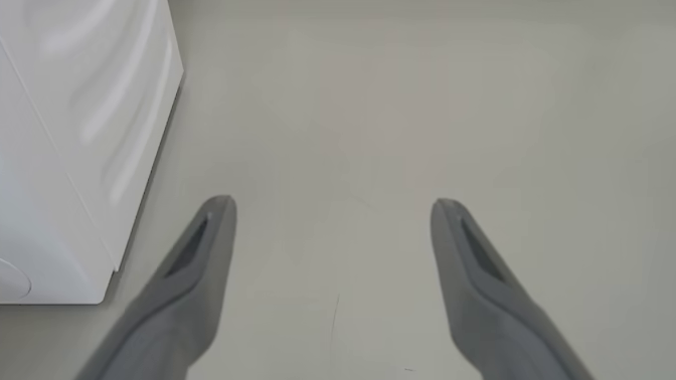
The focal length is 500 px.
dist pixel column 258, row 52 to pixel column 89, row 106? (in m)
0.383
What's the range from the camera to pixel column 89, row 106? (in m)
0.428
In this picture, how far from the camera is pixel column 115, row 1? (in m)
0.463
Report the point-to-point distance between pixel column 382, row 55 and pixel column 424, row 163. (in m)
0.233
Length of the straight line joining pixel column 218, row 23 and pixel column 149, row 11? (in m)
0.271
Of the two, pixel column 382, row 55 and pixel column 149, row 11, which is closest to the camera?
pixel column 149, row 11
